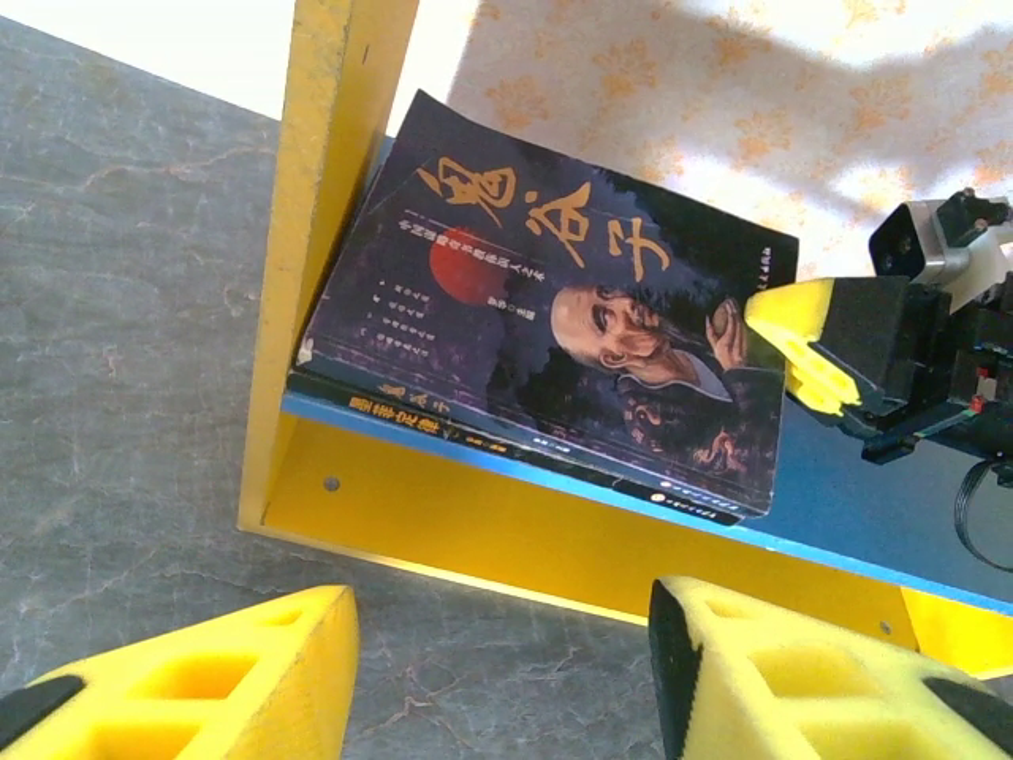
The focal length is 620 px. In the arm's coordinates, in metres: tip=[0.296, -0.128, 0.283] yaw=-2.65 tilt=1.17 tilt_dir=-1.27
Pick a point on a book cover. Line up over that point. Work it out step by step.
Book cover: pixel (554, 300)
Spot straight below the gripper: below the picture
Offset right in the picture ≈ 0.059 m
Offset up in the picture ≈ 0.169 m
Picture right, in the arm's axes = (cos(yaw), sin(yaw)) = (cos(-2.65), sin(-2.65)) = (-0.882, -0.472)
Picture up, in the arm's axes = (-sin(yaw), cos(yaw)) = (0.472, -0.882)
Move = offset right × picture right + offset up × picture up = 0.059 × (-0.882, -0.472) + 0.169 × (0.472, -0.882) = (0.028, -0.177) m
Target = tip + move = (0.296, -0.128) + (0.028, -0.177) = (0.324, -0.305) m
Length of the move = √(0.028² + (-0.177)²) = 0.179 m
Lined up before the move (within 0.02 m)? 0.179 ≥ 0.02, so no
